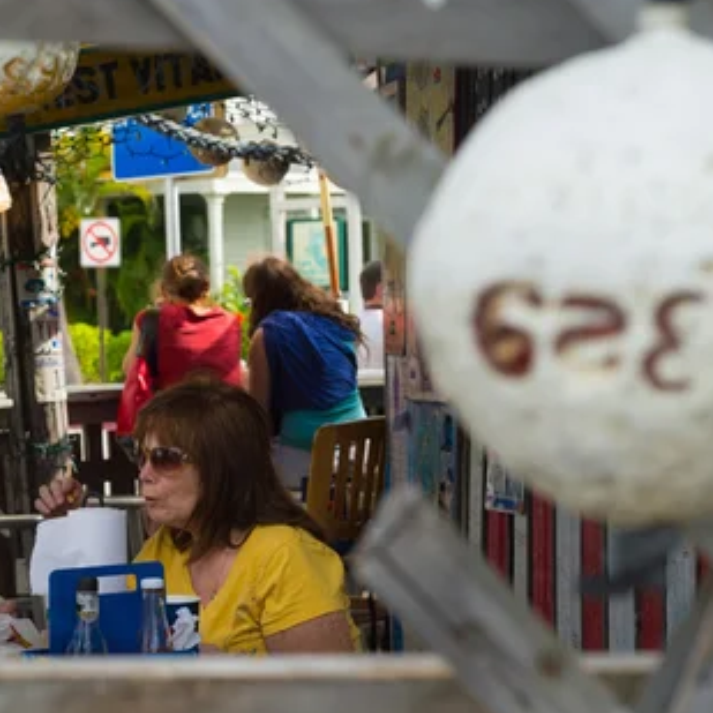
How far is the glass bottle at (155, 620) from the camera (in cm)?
389.8
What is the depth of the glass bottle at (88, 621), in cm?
389.6
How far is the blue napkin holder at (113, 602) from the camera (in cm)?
389.6
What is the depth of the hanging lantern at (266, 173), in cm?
1168.4
